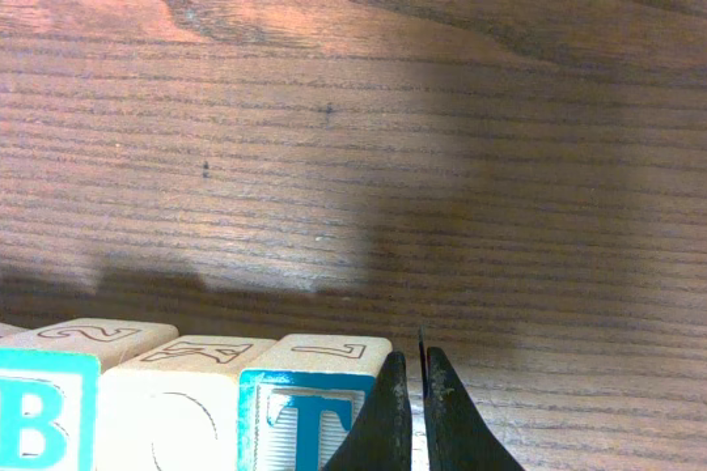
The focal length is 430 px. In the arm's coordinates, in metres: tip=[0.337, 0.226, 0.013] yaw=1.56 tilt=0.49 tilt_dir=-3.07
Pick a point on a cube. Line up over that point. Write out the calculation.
Cube: pixel (50, 360)
Going straight down, the gripper lands at: (409, 364)
Offset right in the image ≈ -0.076 m
Offset up in the image ≈ 0.007 m
Image right, in the arm's axes = (cos(yaw), sin(yaw)) = (cos(1.56), sin(1.56)) = (0.011, 1.000)
Image up, in the arm's axes = (-sin(yaw), cos(yaw)) = (-1.000, 0.011)
Move = offset right · image right + offset up · image up = -0.076 · (0.011, 1.000) + 0.007 · (-1.000, 0.011) = (-0.008, -0.076) m
Target = tip + move = (0.337, 0.226) + (-0.008, -0.076) = (0.329, 0.150) m
Length of the move = √((-0.008)² + (-0.076)²) = 0.076 m
Lined up already (within 0.02 m)? 0.076 ≥ 0.02, so no
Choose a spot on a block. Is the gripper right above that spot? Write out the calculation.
Block: pixel (307, 383)
Going straight down, the gripper lands at: (409, 364)
Offset right in the image ≈ -0.020 m
Offset up in the image ≈ 0.004 m
Image right, in the arm's axes = (cos(yaw), sin(yaw)) = (cos(1.56), sin(1.56)) = (0.011, 1.000)
Image up, in the arm's axes = (-sin(yaw), cos(yaw)) = (-1.000, 0.011)
Move = offset right · image right + offset up · image up = -0.020 · (0.011, 1.000) + 0.004 · (-1.000, 0.011) = (-0.004, -0.020) m
Target = tip + move = (0.337, 0.226) + (-0.004, -0.020) = (0.333, 0.206) m
Length of the move = √((-0.004)² + (-0.020)²) = 0.02040 m
Lined up (within 0.02 m)? 0.02040 ≥ 0.02, so no
